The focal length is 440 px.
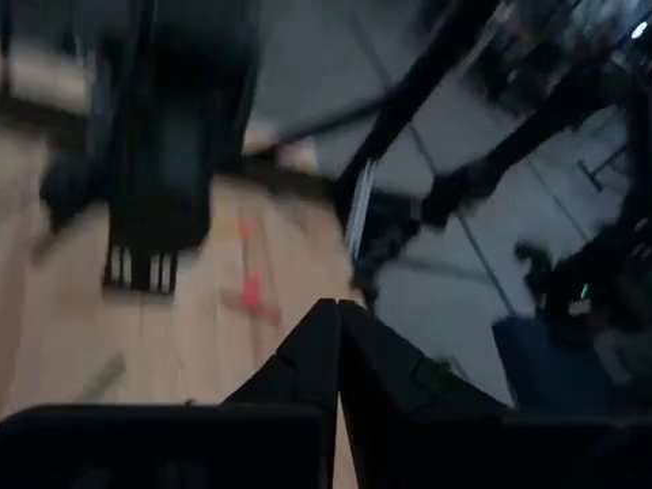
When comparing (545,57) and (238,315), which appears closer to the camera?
(238,315)

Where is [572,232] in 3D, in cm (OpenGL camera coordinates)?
(217.1, 10.0, -397.9)

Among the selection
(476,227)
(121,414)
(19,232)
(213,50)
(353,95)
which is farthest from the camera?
(353,95)

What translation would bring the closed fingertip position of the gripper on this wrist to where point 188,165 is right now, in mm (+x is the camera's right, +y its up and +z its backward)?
(-84, 66, -140)

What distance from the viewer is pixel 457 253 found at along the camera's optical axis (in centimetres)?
273.3

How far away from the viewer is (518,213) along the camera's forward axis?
11.905 feet

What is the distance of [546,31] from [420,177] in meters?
3.110

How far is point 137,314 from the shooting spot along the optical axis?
1.592ft

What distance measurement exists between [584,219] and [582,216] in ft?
0.154

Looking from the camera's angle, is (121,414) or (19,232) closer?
(121,414)

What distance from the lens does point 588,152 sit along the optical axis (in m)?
5.476

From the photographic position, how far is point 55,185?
1.030 feet

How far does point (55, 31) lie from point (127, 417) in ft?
8.526

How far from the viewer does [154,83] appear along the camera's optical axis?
0.263 meters

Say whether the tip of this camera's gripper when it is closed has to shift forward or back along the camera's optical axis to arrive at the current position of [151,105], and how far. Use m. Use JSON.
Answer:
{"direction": "forward", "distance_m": 0.154}

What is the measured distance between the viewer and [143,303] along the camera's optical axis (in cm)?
49.7

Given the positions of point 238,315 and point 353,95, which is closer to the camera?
point 238,315

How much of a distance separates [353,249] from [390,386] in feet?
2.291

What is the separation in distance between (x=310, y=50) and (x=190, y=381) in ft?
11.621

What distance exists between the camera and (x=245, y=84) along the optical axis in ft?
0.947

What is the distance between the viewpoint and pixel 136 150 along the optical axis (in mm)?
260

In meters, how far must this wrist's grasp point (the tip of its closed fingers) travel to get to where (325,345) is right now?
0.031

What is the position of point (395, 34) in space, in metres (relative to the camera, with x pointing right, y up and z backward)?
(0.810, 2.449, -5.184)

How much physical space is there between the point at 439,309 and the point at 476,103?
3.652m

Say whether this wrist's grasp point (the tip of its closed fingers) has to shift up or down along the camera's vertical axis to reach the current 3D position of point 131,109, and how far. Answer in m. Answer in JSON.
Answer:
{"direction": "up", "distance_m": 0.103}

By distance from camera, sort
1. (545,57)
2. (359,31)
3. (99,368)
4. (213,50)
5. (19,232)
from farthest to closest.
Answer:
1. (545,57)
2. (359,31)
3. (19,232)
4. (99,368)
5. (213,50)

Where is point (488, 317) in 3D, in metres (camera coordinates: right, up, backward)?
(0.891, -0.402, -2.466)
